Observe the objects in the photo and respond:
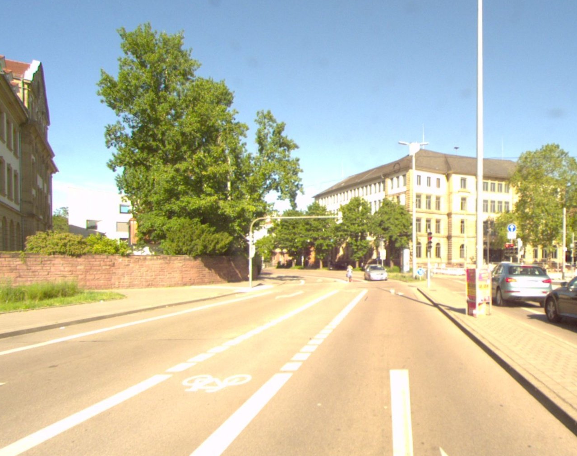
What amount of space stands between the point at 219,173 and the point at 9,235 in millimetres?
18931

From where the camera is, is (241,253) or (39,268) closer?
(39,268)

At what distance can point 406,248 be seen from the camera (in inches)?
2581

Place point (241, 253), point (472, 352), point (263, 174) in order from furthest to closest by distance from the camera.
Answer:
1. point (241, 253)
2. point (263, 174)
3. point (472, 352)

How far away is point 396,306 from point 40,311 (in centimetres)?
1257

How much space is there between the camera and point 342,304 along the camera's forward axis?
1737 centimetres

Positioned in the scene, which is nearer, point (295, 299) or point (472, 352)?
point (472, 352)

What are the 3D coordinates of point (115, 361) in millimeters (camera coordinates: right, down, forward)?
(-3057, 2541, 8487)

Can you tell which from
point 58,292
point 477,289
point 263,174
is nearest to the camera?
point 477,289

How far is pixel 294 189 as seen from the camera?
3607 cm

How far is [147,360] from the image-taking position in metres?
8.45

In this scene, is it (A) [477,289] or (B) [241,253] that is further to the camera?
(B) [241,253]

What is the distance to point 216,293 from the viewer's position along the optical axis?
25.4 m

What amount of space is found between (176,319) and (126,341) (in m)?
3.96

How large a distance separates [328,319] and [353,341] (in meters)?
3.92

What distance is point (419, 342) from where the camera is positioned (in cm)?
810

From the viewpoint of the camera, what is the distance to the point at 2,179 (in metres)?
40.5

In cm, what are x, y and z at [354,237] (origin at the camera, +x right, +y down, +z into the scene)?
(1343, 184, 7850)

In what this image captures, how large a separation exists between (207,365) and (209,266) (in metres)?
28.0

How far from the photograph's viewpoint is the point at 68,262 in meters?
27.4

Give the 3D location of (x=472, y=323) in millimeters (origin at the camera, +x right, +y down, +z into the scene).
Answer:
(4577, 2355, 9269)

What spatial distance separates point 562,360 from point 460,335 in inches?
127

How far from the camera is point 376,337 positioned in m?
9.12
